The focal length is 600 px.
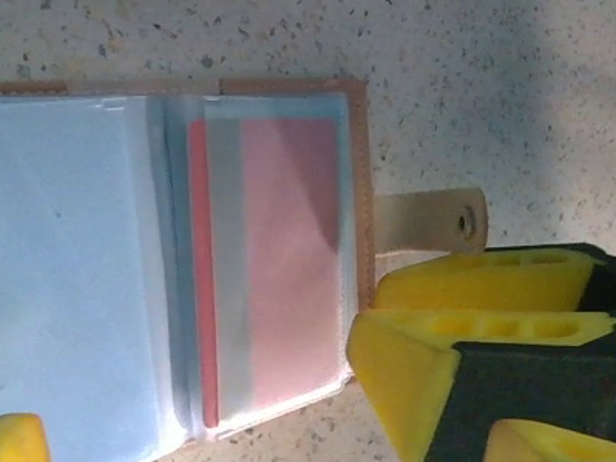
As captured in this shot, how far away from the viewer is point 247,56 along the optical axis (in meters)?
0.177

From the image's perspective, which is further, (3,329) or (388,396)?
(388,396)

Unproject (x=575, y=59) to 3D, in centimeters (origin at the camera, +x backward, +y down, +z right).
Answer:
(-29.6, -8.1, 12.6)

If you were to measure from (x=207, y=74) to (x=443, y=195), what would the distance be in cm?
8.4

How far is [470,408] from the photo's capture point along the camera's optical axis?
0.139 meters

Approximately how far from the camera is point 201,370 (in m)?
0.164

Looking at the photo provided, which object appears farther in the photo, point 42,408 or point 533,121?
point 533,121

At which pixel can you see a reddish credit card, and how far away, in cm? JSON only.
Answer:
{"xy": [287, 263], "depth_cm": 18.1}

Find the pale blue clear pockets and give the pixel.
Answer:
[17, 247]

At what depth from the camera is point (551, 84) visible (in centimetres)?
28.4

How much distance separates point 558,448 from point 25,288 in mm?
112

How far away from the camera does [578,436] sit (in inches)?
3.36

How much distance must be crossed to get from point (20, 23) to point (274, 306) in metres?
0.101

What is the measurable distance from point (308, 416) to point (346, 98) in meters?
0.108

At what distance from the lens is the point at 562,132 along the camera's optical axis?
0.965 feet

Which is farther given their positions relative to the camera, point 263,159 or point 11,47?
point 263,159

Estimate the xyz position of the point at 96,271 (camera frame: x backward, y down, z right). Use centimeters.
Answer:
(-14.4, 1.0, -5.2)

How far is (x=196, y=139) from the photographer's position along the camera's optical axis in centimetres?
15.7

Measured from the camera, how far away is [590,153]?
31.3 cm
